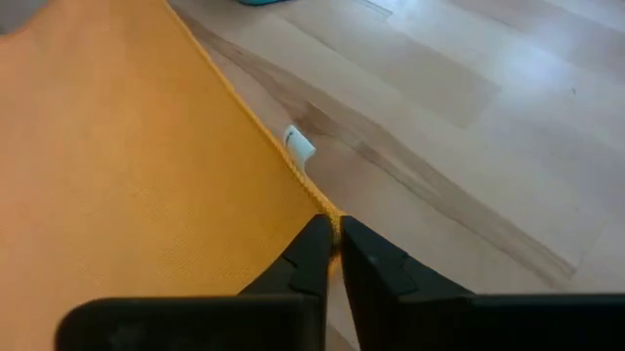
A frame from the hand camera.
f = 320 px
More than 200 millimetres between the camera and the spot at (336, 16)? (Y/N)

Y

Do you think the spot at (50, 112) or the spot at (340, 197) is closer to the camera?

spot at (340, 197)

Tell me: the spot at (563, 287) or the spot at (47, 98), which is nearer the camera?

spot at (563, 287)

Given the spot at (124, 161) and the spot at (425, 254), return the one closer to the camera.

spot at (425, 254)

Kindly provide the distance between the spot at (336, 16) and the spot at (50, 112). In mm, please. Leave out the unit.

218

